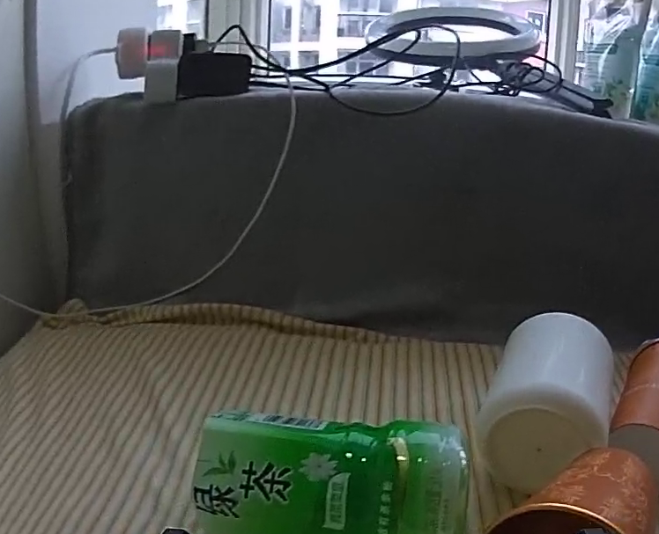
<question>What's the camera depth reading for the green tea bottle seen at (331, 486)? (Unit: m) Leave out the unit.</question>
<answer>0.205</answer>
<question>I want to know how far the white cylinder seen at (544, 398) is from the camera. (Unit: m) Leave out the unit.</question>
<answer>0.242</answer>
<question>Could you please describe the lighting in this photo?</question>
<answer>Daylight from the window behind</answer>
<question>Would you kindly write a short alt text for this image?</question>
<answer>A green bottle and several cylindrical containers lie on a striped cloth near a window.</answer>
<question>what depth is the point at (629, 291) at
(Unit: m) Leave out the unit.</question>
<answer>0.456</answer>
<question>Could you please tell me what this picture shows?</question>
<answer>It shows a green bottle with Chinese lettering, a white cylinder and orange-brown containers on a striped surface, with a grey fabric-covered backing and tangled cables by a window behind them.</answer>
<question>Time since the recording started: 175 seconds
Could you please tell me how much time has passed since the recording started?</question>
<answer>175 seconds</answer>
